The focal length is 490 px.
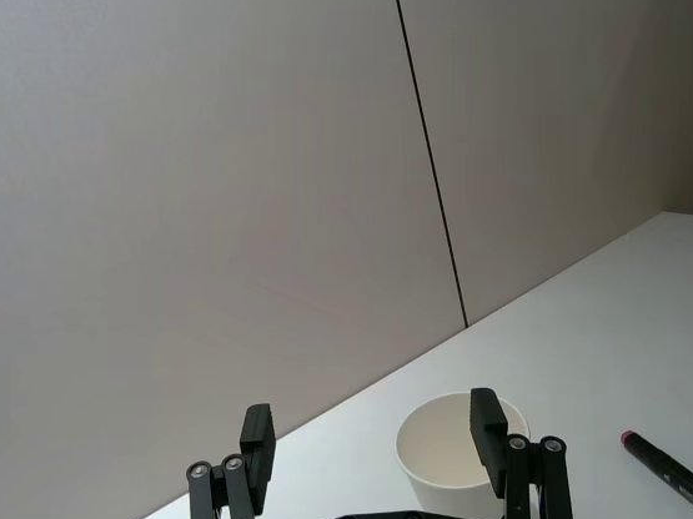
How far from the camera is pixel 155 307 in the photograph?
43.5 cm

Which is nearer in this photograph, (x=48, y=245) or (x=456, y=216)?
(x=48, y=245)

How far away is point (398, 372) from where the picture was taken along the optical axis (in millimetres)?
568

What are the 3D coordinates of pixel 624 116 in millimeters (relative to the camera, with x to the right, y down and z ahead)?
(396, -203, 687)

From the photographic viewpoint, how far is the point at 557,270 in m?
0.68

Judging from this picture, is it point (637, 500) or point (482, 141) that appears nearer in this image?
point (637, 500)

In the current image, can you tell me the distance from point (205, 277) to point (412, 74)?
11.78 inches

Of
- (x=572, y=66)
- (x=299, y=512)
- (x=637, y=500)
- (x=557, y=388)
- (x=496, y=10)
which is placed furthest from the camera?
(x=572, y=66)

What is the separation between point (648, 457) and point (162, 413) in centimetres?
40.5

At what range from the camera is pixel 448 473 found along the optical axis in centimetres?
33.9

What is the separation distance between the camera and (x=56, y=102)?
1.220ft

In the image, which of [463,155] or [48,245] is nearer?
[48,245]

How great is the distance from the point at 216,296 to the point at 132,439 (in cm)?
14.8

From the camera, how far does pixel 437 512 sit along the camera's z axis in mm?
286

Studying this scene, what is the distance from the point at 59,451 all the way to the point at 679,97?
0.92m

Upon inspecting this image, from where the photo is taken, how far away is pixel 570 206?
0.67 m

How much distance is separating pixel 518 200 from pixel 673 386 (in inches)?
10.67

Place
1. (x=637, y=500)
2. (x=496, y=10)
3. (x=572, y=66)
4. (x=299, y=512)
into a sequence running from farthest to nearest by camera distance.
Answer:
(x=572, y=66) > (x=496, y=10) > (x=299, y=512) > (x=637, y=500)

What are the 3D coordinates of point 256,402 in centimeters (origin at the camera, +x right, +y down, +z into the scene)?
(-9.0, 14.4, 49.9)

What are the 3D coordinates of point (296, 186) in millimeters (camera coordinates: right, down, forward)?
(-48, -71, 478)

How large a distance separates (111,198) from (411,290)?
324 mm

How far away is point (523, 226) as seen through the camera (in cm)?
63.3

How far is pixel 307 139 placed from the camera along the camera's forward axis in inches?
18.70
